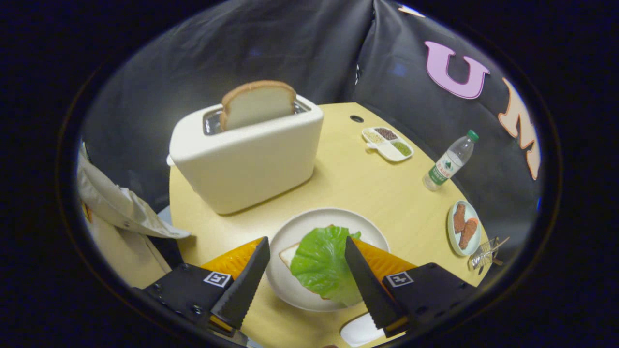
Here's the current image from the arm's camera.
what is distance of the yellow wooden tabletop near (367, 193) to the camera 33.9 centimeters
Work out how far pixel (237, 204) is from the yellow wooden tabletop near (367, 193). 26.7 centimeters
How far does the camera sit from the round white plate near (295, 232)? 24.4 centimeters
